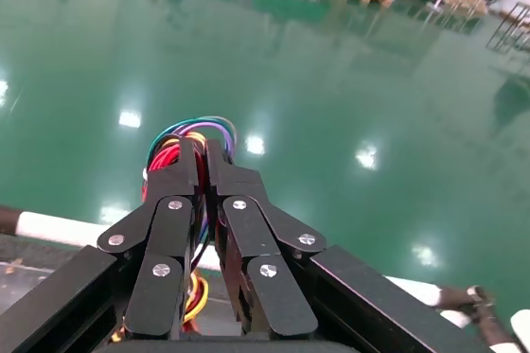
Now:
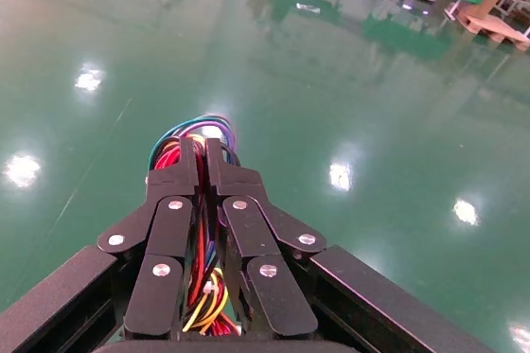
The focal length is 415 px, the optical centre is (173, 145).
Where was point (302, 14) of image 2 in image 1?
out of view
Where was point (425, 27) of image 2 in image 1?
out of view
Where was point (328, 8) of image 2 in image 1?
out of view
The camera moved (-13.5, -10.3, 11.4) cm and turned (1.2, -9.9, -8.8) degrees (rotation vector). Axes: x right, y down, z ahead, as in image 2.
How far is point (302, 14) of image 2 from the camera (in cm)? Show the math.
Same point in image 1: out of view, so can't triangulate
Depth by eye: about 431.5 cm
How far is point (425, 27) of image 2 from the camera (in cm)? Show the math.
Same point in image 1: out of view, so can't triangulate
Depth by eye: about 516.7 cm
